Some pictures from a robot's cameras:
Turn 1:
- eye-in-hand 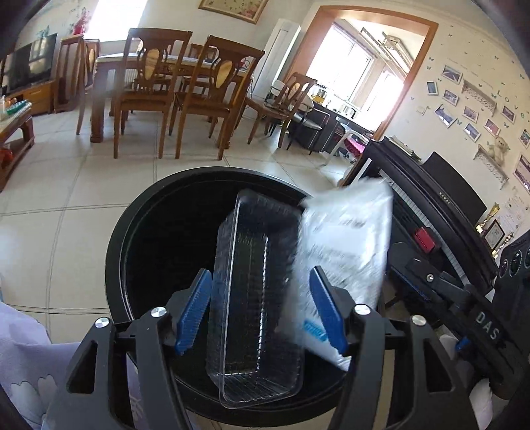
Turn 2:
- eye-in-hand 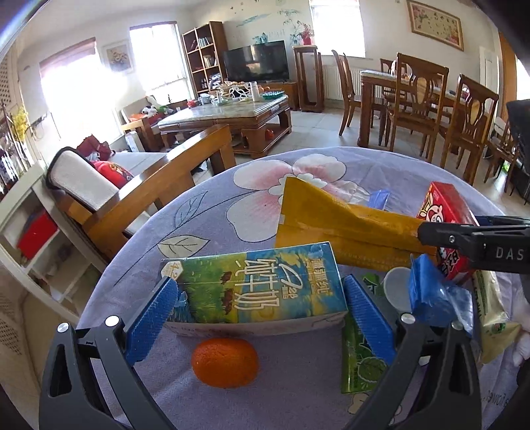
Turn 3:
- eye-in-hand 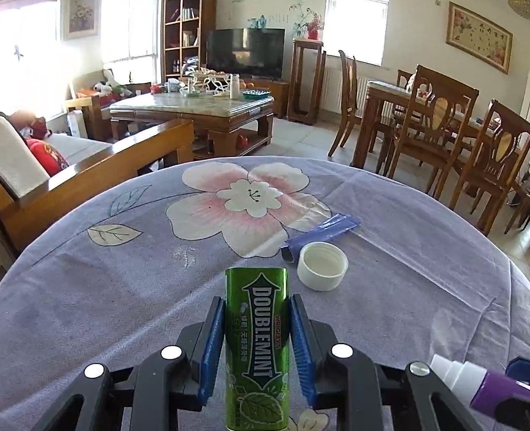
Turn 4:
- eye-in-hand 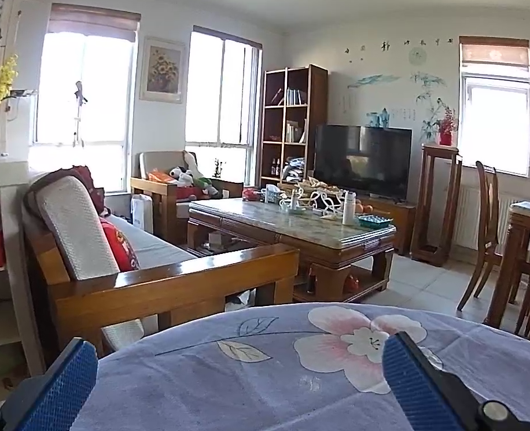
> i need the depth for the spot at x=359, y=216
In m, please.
2.36m.
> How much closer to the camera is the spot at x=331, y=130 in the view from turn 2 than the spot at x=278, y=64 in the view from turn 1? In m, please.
0.34m.
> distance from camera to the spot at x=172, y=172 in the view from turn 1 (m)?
1.38m.
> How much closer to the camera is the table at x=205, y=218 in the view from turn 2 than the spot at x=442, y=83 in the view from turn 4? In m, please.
3.14m.
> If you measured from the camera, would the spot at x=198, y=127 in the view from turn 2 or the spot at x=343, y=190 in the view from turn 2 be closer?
The spot at x=343, y=190 in the view from turn 2.
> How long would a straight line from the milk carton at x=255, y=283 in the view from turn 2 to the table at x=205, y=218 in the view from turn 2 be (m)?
0.12m.
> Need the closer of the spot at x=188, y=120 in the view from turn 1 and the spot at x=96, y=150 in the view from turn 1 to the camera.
The spot at x=96, y=150 in the view from turn 1.
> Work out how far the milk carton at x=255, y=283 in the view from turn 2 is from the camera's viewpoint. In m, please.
0.11m.
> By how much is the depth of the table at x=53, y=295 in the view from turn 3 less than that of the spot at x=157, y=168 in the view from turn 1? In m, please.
1.20m.
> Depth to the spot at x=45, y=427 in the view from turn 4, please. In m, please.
0.06m.
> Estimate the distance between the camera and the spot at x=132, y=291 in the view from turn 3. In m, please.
0.16m.
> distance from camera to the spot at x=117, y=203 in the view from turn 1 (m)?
1.00m.
